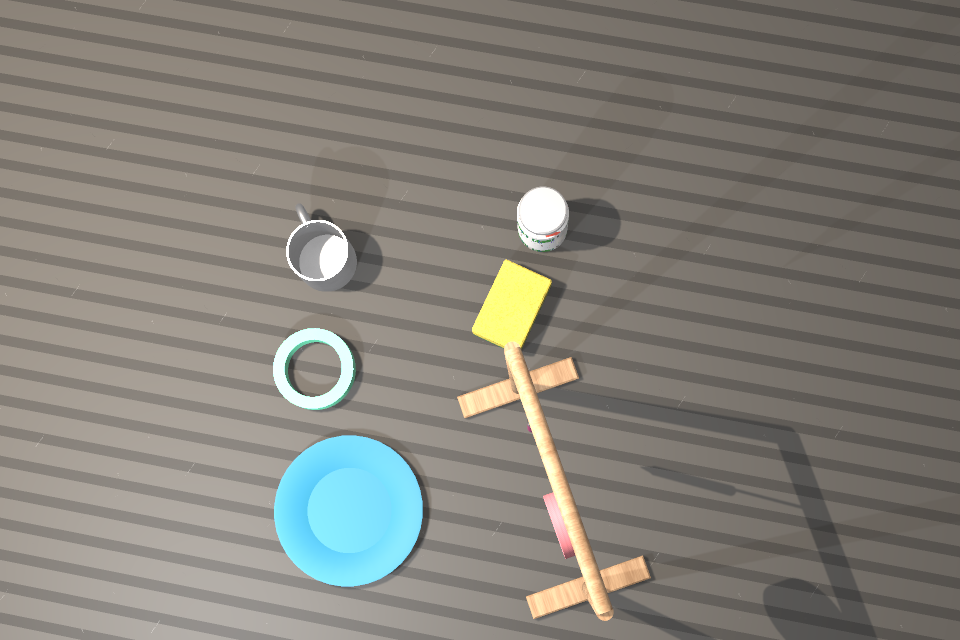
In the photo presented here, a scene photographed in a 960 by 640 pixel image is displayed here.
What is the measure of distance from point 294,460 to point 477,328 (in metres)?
0.296

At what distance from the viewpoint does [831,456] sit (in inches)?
66.32

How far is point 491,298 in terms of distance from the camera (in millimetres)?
1698

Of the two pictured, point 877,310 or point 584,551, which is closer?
point 584,551

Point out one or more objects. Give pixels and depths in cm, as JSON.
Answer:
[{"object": "jar", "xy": [542, 219], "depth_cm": 163.3}, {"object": "mug", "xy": [320, 253], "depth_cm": 174.9}]

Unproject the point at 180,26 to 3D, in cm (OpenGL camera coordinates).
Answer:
(-41.9, 41.1, -180.9)

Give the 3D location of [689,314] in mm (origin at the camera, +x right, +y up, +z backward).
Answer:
(279, 7, -1720)

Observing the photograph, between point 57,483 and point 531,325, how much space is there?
2.183 feet

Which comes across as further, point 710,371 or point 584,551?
point 710,371

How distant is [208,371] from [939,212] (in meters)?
1.000

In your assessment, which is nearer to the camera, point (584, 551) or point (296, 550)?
point (584, 551)

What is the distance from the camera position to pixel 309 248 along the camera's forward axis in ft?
5.745

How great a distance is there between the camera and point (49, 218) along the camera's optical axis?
1.777m

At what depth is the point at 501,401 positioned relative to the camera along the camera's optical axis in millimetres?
1702

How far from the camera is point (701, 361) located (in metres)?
1.710

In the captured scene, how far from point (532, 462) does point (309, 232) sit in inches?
16.69

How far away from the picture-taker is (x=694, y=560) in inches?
65.86

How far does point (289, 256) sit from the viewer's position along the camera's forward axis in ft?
5.498
